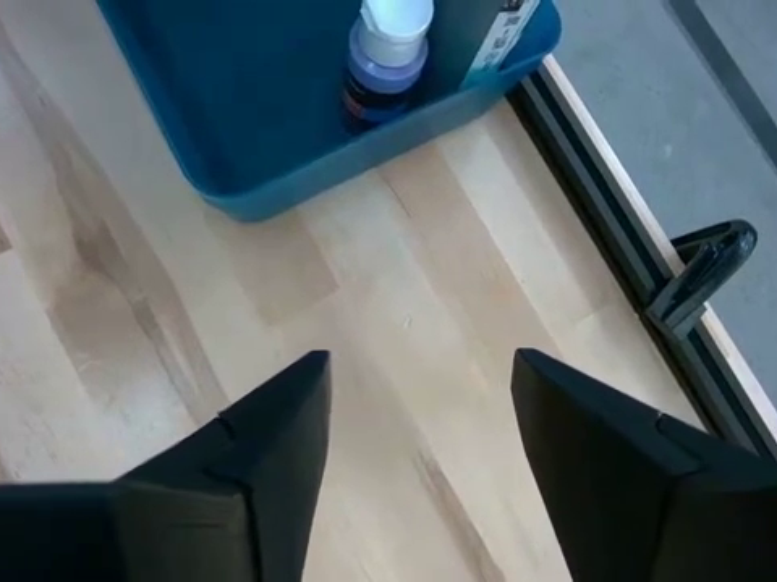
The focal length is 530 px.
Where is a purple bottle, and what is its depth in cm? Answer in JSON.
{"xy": [389, 31], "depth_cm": 19.4}
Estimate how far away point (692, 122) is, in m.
1.312
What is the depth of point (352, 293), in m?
0.277
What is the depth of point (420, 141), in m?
0.284
